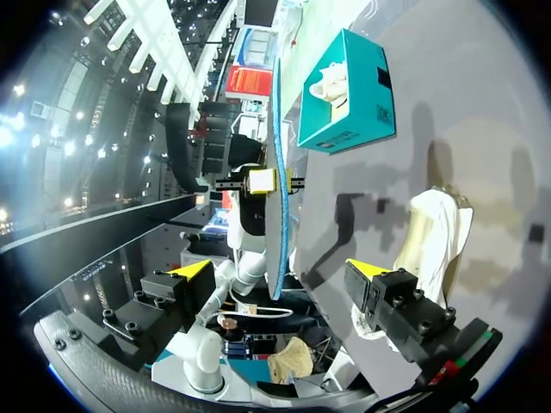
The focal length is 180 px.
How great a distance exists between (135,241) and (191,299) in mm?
7827

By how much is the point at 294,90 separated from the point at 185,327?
17.200ft

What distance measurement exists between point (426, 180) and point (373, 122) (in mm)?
169

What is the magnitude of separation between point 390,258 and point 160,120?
800.9cm

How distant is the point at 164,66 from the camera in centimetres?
435.2

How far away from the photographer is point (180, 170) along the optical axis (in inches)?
261.64

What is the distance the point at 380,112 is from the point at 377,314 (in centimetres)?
41.1

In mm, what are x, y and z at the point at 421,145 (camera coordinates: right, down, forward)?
(286, -105, 274)

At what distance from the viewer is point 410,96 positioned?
0.29 metres

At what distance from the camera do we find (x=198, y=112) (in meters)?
6.67

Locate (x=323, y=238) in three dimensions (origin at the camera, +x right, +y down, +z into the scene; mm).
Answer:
(174, 162, 697)

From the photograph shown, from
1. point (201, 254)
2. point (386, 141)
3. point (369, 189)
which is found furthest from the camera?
point (201, 254)

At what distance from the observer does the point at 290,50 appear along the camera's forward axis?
4708 mm

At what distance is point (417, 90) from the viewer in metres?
0.26

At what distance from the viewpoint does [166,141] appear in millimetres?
6266

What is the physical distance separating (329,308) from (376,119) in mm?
606

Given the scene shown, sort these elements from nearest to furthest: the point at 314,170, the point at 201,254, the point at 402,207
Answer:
the point at 402,207
the point at 314,170
the point at 201,254

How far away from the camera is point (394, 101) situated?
13.38 inches

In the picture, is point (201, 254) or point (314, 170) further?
point (201, 254)

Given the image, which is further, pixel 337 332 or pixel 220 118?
pixel 220 118

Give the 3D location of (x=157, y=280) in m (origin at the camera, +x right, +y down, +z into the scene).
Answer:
(-0.054, 0.037, 0.061)

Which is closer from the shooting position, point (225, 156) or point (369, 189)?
point (369, 189)

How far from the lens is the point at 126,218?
4.72 meters
